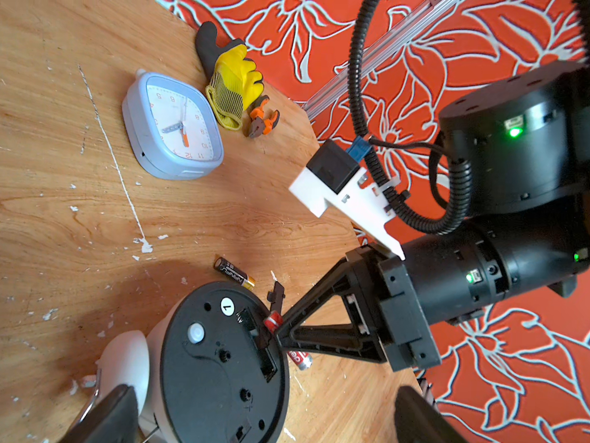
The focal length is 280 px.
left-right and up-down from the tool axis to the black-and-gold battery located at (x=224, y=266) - 4.9 centimetres left, 6.3 centimetres down
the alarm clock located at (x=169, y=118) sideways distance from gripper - 10.0 centimetres left
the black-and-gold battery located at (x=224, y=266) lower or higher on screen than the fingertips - higher
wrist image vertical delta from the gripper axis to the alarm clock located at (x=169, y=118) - 6.5 centimetres up
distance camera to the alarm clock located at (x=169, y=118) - 27.1 centimetres
